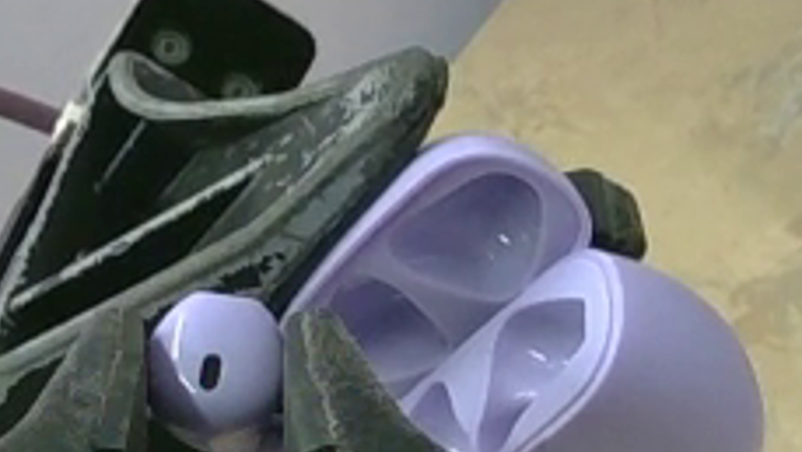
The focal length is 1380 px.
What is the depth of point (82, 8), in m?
0.68
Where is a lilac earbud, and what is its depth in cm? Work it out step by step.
Position in the image: (218, 345)
Endpoints: (215, 292), (215, 439)
Span in the image = 439 - 292 = 147 px
Physical span ≈ 1.5 cm
Distance from the camera = focal length · physical span / span in the image = 1380 · 1.5 / 147 = 14.1 cm
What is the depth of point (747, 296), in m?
0.43
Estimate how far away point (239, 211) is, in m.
0.18
